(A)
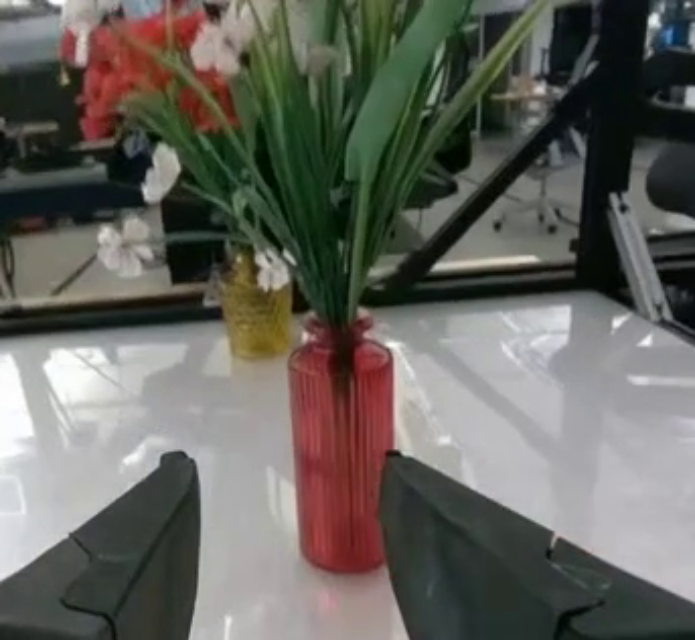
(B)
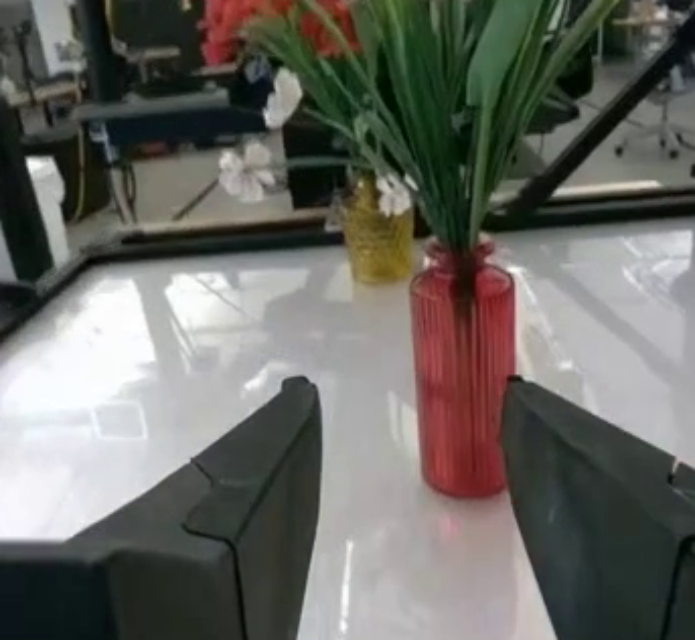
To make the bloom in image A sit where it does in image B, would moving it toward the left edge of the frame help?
no
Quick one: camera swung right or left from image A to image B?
left
